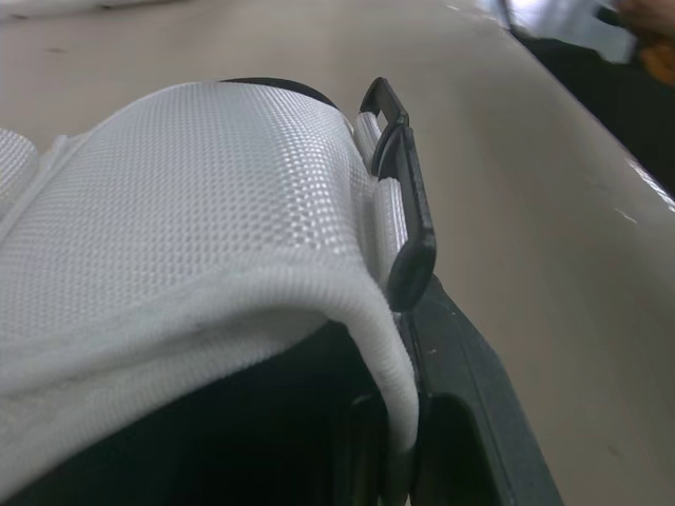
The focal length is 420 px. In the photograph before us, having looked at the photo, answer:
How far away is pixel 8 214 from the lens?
0.083 m

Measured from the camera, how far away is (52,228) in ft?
0.231

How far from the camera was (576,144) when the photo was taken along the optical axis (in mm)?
188

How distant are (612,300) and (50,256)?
0.147m

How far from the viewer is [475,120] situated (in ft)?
0.647

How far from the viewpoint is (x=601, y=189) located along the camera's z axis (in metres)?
0.166

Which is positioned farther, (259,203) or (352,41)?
(352,41)

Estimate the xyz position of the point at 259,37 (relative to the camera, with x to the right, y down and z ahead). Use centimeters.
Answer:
(-4.9, -13.0, 25.1)

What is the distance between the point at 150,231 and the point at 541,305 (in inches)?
4.43

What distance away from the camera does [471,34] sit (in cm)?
27.3

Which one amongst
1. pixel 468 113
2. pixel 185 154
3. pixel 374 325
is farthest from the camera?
pixel 468 113

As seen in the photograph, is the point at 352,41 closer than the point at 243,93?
No

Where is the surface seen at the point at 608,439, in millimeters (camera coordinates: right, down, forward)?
(66, 46, 100)

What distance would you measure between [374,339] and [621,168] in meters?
0.175

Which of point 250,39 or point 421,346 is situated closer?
point 421,346

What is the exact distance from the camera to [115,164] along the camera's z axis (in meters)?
0.080

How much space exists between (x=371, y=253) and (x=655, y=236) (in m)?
0.138

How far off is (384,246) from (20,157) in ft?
0.296

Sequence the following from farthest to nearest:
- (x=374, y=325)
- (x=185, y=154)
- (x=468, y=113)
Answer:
(x=468, y=113)
(x=185, y=154)
(x=374, y=325)

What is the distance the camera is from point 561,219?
0.153m

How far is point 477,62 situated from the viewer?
24.2cm

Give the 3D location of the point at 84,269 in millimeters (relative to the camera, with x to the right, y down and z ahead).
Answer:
(-39, 3, 62)

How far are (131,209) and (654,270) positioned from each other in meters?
0.158
